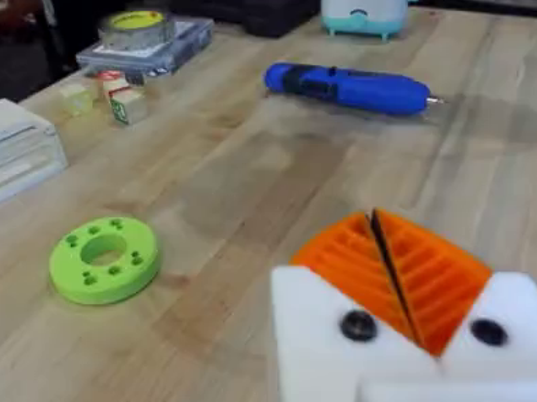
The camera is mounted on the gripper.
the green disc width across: 85 mm
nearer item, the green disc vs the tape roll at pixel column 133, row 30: The green disc
